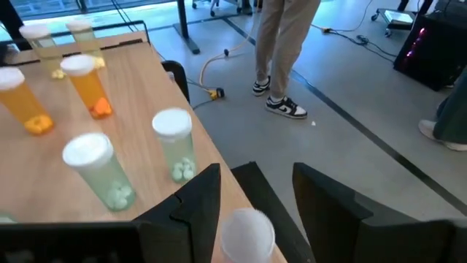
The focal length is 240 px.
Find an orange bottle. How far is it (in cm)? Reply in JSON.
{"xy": [76, 65], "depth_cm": 21.0}
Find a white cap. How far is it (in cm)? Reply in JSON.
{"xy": [88, 150], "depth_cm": 14.1}
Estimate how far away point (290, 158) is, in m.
1.479
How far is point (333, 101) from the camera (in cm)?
189.0
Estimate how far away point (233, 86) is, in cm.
199.7
